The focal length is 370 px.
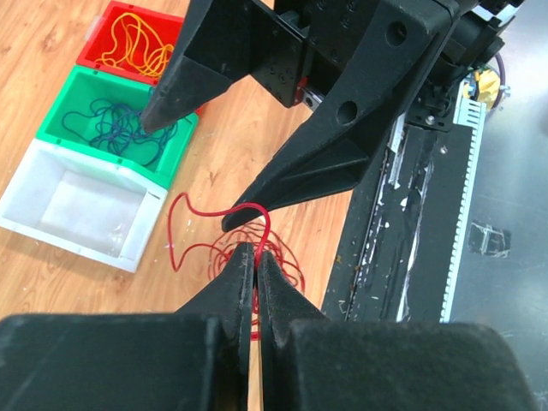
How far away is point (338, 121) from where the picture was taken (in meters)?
0.152

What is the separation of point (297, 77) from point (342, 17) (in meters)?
0.049

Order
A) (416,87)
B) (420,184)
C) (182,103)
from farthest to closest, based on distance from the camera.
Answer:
(420,184) → (182,103) → (416,87)

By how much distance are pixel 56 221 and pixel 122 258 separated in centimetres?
13.9

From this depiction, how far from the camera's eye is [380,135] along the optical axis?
17.2 cm

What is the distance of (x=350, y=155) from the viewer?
183 millimetres

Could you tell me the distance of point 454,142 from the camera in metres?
0.577

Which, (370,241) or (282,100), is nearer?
(282,100)

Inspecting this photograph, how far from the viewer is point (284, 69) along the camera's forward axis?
208 millimetres

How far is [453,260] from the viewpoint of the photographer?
0.524m

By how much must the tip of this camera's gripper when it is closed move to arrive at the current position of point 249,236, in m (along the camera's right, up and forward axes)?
(-0.028, -0.024, 0.376)

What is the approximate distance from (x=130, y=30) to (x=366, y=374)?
637mm

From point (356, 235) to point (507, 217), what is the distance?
222 millimetres

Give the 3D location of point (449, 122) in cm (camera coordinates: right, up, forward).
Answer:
(27.1, 12.8, 58.4)

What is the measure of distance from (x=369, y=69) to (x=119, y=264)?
0.415 metres

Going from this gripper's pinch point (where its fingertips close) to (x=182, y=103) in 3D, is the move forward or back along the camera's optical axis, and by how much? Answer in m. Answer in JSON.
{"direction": "forward", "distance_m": 0.061}

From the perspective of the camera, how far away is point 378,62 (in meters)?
0.136

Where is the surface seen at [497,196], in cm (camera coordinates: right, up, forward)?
(32.8, 1.3, 55.5)

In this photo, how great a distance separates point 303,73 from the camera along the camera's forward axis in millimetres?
202

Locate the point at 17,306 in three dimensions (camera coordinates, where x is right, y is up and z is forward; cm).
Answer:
(-35.1, -13.9, 48.4)

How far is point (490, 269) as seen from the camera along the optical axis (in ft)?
1.716

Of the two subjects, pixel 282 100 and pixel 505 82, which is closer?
pixel 282 100

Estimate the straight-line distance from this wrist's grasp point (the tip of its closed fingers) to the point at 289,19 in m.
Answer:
0.123

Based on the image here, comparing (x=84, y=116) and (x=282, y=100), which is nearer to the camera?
(x=282, y=100)

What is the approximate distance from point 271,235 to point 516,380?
0.496m

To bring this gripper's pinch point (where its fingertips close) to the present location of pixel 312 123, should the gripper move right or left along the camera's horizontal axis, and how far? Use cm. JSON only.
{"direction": "right", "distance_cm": 2.4}

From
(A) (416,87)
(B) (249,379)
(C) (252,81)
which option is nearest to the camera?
(B) (249,379)
